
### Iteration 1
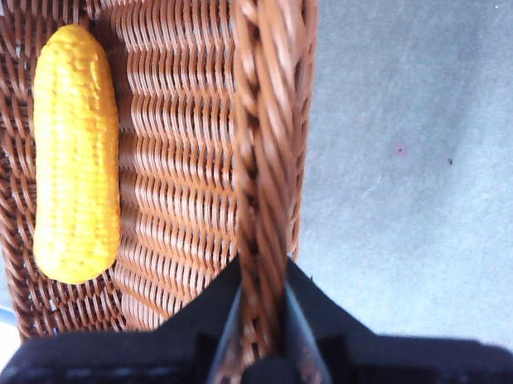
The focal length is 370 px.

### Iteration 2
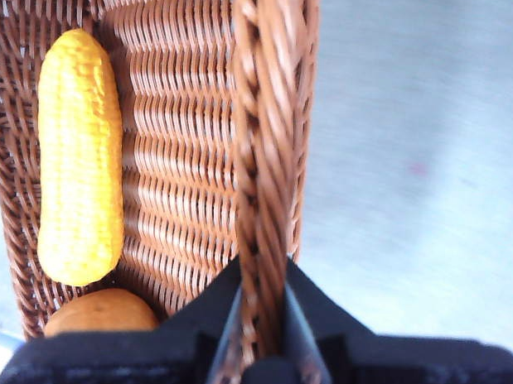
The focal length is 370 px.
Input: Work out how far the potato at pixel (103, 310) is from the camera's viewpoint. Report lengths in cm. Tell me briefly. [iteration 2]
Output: Its depth is about 21cm.
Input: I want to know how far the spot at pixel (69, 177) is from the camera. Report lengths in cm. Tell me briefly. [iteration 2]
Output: 20cm or so.

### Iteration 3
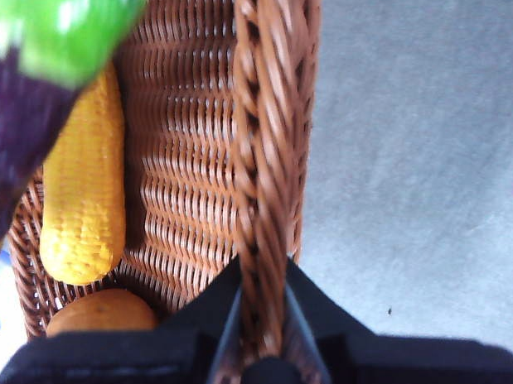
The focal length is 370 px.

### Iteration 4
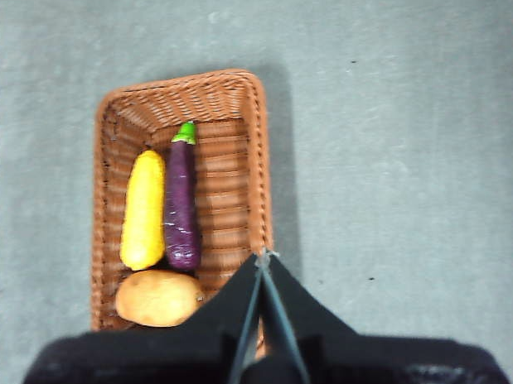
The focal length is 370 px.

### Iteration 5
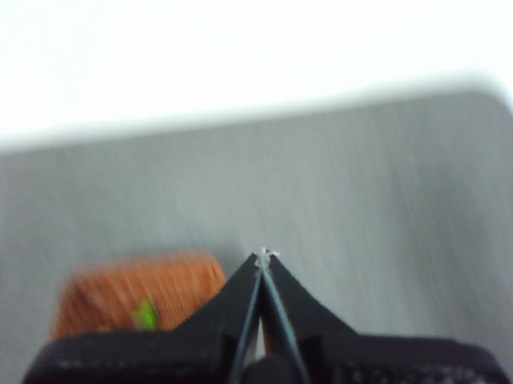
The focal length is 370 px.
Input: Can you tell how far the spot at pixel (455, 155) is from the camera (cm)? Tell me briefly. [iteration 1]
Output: Around 28cm.

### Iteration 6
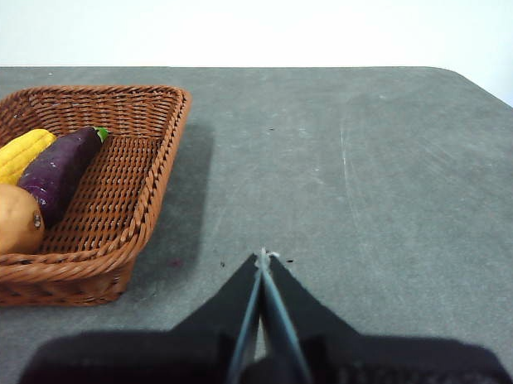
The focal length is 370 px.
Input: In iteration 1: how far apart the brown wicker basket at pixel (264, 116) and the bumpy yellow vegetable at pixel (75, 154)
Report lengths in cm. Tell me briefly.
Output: Straight line: 15cm.
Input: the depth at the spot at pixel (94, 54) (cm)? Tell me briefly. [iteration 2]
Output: Depth: 21cm.
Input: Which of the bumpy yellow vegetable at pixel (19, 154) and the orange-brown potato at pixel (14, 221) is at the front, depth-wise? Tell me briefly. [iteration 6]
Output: It looks like the orange-brown potato is nearer.
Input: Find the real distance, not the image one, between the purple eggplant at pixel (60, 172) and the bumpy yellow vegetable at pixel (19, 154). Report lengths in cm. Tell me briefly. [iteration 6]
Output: Roughly 5cm.
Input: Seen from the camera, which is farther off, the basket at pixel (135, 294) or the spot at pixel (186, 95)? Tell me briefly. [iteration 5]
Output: Probably the spot at pixel (186, 95).
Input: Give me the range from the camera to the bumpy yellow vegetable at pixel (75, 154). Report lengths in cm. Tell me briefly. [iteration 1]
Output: Around 21cm.
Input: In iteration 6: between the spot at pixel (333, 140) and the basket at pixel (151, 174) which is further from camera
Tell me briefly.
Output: The spot at pixel (333, 140), I'd say.
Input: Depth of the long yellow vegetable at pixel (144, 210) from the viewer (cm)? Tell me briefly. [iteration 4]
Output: It's 40cm away.
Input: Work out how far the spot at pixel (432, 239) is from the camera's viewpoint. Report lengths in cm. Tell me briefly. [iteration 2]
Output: I'd estimate 29cm.
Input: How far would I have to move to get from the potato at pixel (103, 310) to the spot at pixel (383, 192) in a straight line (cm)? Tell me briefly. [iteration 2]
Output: 21cm
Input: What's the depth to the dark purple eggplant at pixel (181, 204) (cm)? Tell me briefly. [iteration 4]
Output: Around 40cm.
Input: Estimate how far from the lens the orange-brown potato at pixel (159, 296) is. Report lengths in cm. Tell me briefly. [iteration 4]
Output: The depth is 37cm.
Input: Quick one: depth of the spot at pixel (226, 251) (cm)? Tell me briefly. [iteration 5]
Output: About 52cm.
